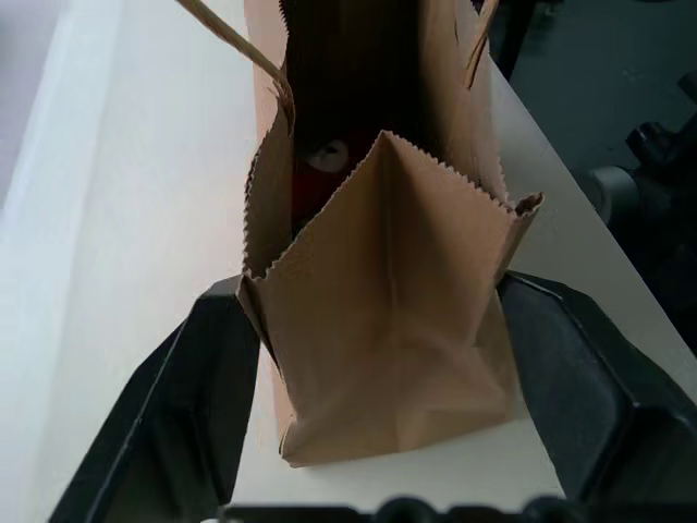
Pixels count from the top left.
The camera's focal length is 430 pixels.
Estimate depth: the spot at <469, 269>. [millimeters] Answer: 95 mm
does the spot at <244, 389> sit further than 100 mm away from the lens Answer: no
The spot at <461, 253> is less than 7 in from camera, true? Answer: yes
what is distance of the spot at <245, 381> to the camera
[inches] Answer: 3.1 in
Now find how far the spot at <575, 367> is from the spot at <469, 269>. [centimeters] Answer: 3.3 cm
